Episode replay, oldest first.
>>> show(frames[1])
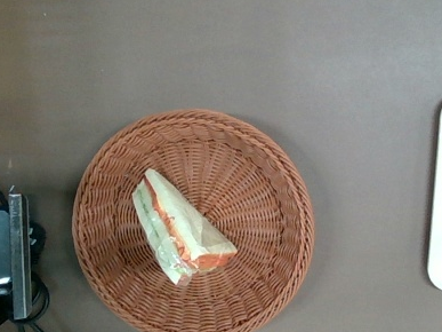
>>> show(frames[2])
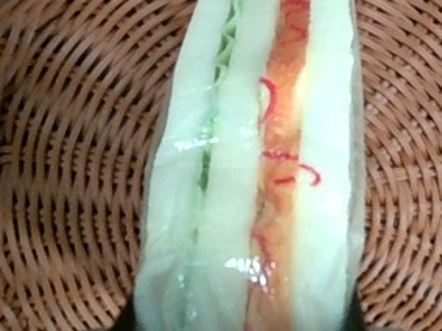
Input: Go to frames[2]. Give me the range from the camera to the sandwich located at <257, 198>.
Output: 14.0 cm
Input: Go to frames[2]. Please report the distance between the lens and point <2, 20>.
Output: 21.0 cm
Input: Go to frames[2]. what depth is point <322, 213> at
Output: 13.8 cm
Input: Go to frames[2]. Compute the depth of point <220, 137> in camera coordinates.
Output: 14.8 cm
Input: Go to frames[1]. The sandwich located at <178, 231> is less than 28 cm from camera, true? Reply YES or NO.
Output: NO
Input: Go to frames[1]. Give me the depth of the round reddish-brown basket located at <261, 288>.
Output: 57.2 cm
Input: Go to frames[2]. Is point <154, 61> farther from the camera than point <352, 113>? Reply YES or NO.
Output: YES
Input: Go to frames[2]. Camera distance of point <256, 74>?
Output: 15.5 cm
